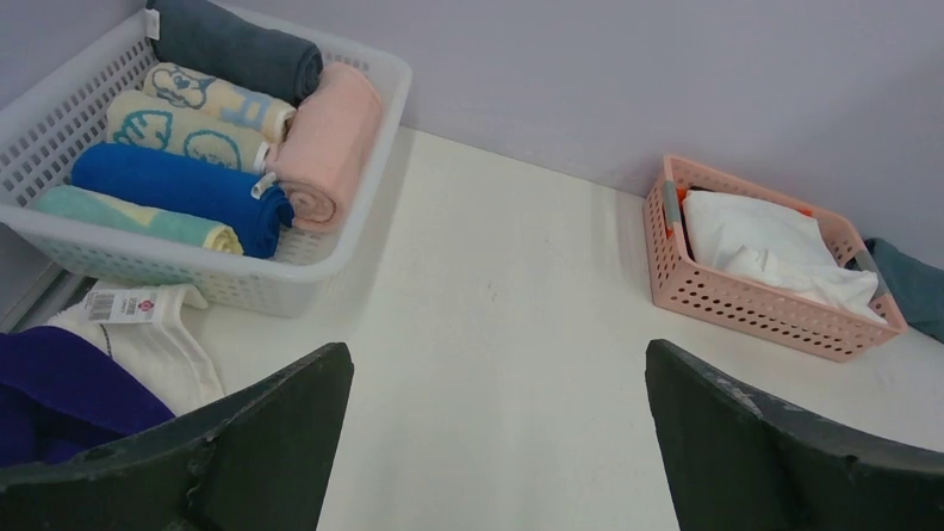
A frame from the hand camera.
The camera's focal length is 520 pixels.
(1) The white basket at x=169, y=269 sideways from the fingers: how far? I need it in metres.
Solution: left 0.237
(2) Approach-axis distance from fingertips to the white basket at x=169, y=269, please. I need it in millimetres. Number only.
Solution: 165
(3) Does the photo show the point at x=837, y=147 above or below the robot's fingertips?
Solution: above
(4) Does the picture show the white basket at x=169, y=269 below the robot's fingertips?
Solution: no
